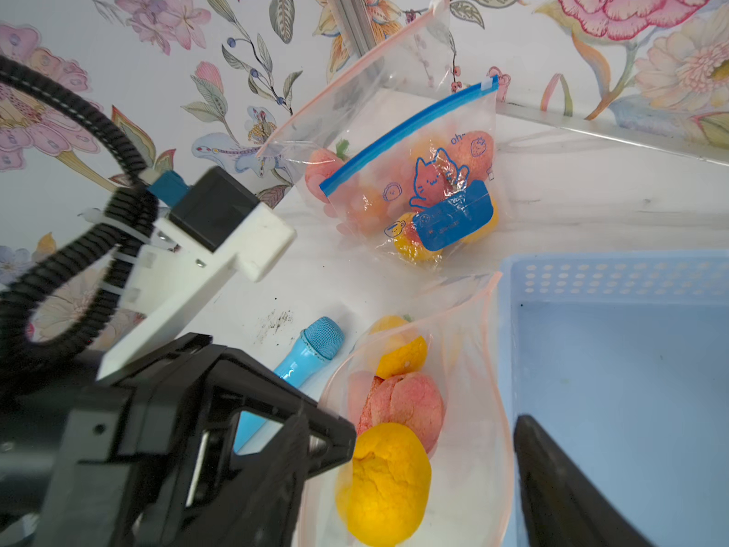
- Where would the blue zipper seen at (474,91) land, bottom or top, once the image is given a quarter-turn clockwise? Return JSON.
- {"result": "bottom"}
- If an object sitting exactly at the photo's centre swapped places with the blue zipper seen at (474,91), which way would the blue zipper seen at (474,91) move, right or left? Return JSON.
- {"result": "left"}
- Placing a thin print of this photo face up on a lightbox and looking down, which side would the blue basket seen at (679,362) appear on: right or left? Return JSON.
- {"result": "right"}
